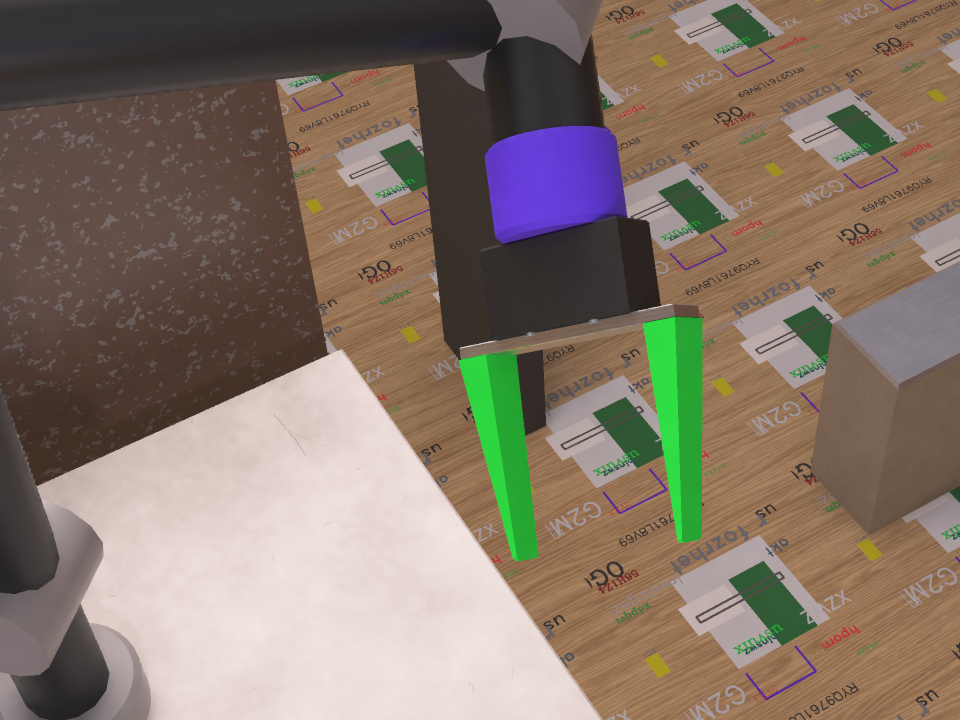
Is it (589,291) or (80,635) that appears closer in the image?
(589,291)

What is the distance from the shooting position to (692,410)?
716 millimetres

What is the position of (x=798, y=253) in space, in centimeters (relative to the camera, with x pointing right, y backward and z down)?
(47.3, -246.8, -15.8)

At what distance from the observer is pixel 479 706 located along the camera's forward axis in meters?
1.000

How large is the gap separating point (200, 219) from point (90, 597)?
266 millimetres

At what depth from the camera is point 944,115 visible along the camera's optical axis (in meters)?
2.651

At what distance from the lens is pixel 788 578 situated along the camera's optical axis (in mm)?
2094

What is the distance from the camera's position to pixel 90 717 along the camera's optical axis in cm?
97.0

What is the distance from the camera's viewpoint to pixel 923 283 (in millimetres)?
2010

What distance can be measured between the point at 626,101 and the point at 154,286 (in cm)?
167.0

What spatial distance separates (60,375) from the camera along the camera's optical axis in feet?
3.836

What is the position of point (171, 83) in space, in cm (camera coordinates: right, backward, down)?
(-12.7, -68.2, -11.3)

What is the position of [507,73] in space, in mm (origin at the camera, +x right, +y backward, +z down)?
(12, -738, -127)

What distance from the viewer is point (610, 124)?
2.684 meters

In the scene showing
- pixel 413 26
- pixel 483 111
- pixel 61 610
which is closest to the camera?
pixel 413 26

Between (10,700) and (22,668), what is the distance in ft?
0.298

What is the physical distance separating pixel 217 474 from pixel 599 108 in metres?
0.486

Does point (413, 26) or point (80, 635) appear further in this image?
point (80, 635)

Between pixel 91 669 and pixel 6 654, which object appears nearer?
pixel 6 654

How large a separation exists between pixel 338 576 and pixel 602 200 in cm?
42.3

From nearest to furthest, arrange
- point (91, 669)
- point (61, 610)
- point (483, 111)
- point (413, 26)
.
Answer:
point (413, 26)
point (61, 610)
point (91, 669)
point (483, 111)

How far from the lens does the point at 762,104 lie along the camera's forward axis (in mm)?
2694

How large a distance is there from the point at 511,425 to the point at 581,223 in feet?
0.339
